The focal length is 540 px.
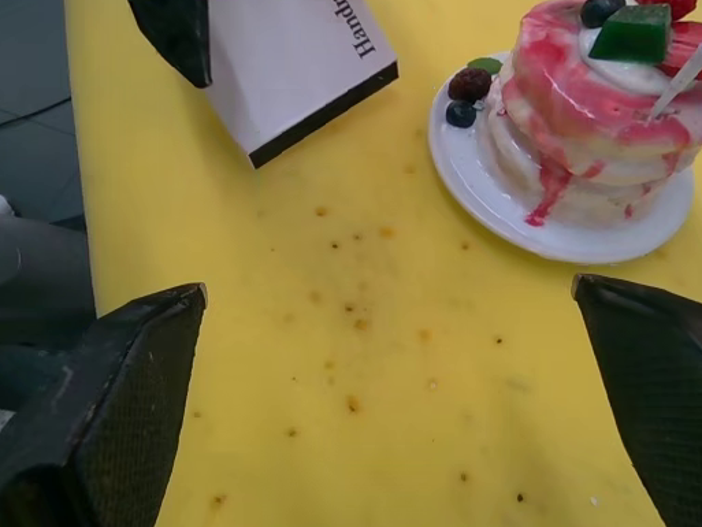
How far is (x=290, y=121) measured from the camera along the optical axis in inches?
9.24

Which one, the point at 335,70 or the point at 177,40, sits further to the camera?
the point at 335,70

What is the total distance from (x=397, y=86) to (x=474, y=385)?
153 millimetres

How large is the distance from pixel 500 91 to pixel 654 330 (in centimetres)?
16.8

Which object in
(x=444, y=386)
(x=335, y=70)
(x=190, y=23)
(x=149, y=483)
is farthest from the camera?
(x=335, y=70)

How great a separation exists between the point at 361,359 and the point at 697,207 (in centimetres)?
17.7

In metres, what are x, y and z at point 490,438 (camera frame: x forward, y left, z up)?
(0.195, -0.050, -0.063)

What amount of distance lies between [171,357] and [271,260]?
136 millimetres

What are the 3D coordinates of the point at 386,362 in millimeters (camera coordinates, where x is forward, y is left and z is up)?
(205, -14, -37)

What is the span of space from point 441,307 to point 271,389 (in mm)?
74

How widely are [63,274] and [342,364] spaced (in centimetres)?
28.8

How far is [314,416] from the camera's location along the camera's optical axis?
19.4 cm

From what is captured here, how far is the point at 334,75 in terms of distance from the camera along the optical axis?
0.239 meters

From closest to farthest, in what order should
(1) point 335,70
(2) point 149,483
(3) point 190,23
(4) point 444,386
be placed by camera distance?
(2) point 149,483 → (3) point 190,23 → (4) point 444,386 → (1) point 335,70

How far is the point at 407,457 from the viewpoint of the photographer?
19.0 cm

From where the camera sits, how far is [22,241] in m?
0.375

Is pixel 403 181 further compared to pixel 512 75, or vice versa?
pixel 403 181

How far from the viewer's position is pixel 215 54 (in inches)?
8.91

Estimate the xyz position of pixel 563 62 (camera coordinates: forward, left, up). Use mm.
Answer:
(189, -77, 73)

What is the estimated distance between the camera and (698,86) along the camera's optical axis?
18.4 cm

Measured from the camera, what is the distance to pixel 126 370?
0.069m

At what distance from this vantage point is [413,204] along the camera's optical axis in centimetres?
23.8
